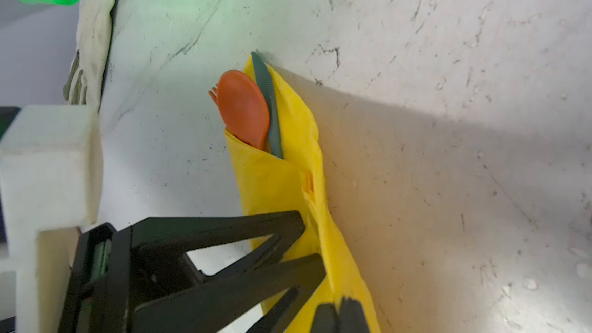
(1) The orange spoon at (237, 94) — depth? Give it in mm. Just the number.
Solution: 207
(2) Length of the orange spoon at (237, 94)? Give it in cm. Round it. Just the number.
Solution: 5
